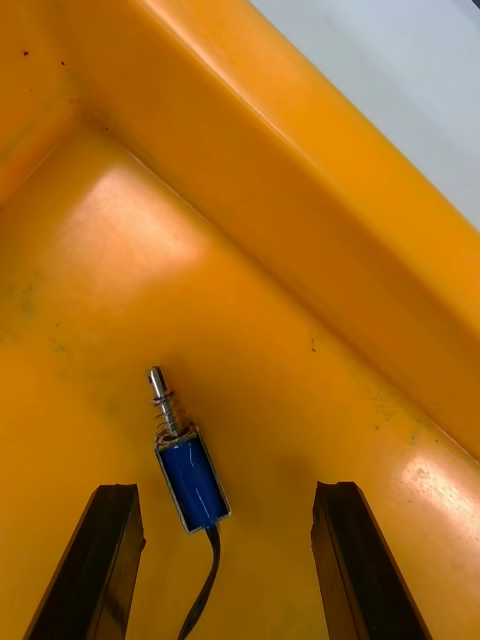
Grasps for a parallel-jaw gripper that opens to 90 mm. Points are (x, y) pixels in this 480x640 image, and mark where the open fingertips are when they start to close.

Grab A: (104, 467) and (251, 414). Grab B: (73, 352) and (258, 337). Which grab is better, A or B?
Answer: A

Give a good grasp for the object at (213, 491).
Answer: [[130, 483], [239, 436]]

